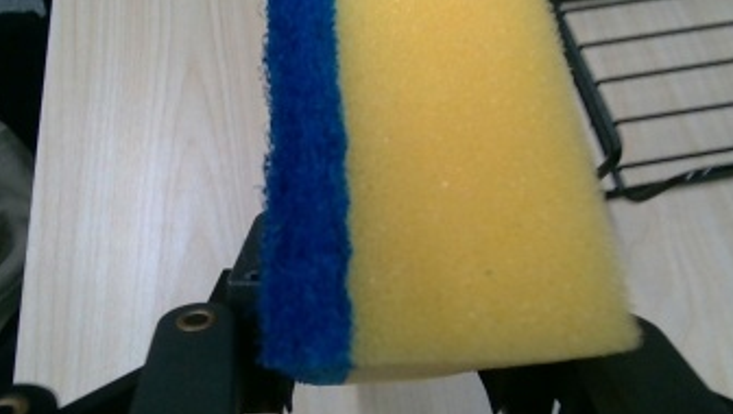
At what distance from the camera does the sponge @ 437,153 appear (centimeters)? about 6.2 cm
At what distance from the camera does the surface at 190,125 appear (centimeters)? about 20.9 cm
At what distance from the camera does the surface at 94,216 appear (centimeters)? about 19.0 cm
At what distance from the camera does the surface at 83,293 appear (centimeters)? about 17.9 cm
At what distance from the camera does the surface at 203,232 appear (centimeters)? about 19.1 cm
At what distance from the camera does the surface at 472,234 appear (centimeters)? about 5.9 cm
